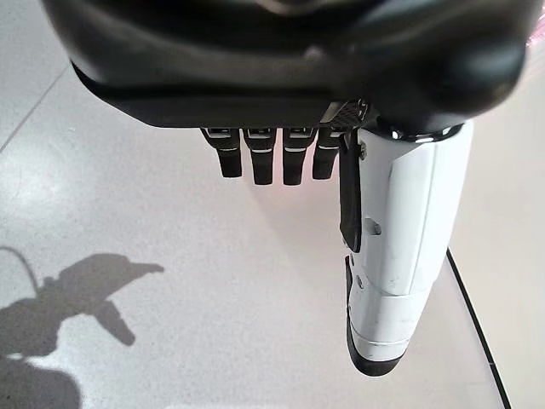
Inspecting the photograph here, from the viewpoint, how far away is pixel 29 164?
50.9cm

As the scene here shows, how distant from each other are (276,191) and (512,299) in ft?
4.365

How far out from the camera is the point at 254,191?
0.888 meters

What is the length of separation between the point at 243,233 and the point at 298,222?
249 millimetres

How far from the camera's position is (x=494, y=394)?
1339mm

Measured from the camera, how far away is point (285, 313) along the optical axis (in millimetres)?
749

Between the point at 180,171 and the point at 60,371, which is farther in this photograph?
the point at 180,171

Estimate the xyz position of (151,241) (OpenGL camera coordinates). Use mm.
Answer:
(-276, -88, -596)

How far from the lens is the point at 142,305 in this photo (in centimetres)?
53.2

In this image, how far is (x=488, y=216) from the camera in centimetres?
141.7

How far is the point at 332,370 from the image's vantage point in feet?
2.509

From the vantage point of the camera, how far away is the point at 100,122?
63.8cm

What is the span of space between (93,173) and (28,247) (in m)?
0.182

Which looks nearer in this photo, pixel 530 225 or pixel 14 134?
pixel 14 134

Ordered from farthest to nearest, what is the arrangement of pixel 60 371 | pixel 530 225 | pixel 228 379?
1. pixel 530 225
2. pixel 228 379
3. pixel 60 371

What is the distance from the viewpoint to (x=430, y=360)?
109.7 centimetres

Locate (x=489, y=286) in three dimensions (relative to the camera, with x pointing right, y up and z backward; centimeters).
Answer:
(107.8, -44.1, -141.4)

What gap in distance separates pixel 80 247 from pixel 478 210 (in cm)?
168.3

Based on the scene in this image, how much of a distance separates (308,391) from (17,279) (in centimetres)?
64.8

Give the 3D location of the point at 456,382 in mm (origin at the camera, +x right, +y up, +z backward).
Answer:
(741, -759, -1153)

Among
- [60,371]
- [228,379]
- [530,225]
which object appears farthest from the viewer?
[530,225]

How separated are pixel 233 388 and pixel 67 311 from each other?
1.138 feet
